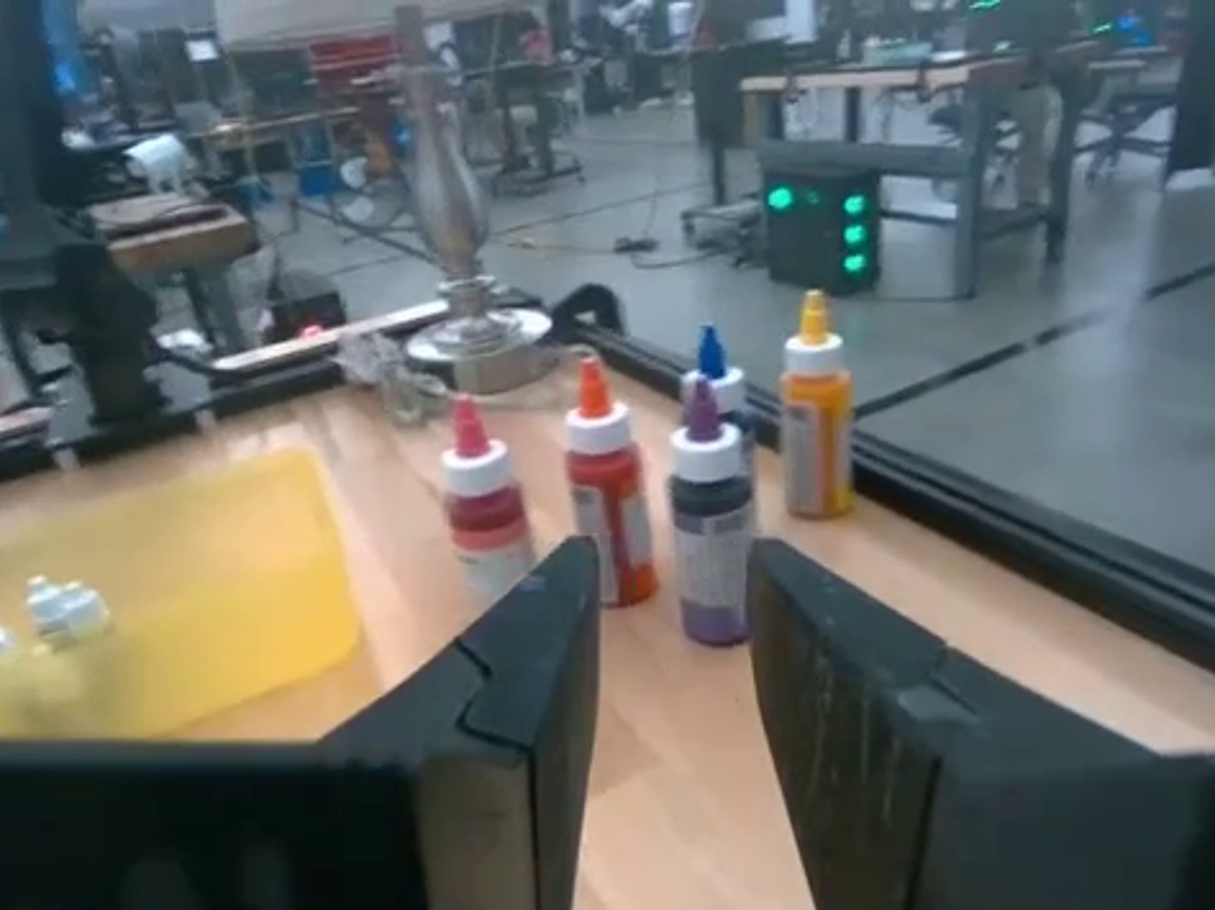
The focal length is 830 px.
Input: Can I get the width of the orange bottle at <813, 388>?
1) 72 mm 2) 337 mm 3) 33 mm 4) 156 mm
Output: 3
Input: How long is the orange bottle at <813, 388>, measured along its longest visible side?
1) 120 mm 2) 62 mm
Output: 1
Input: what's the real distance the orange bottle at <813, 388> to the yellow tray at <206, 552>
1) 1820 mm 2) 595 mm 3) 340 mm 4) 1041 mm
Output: 3
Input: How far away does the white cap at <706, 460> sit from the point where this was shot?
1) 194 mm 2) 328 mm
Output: 2
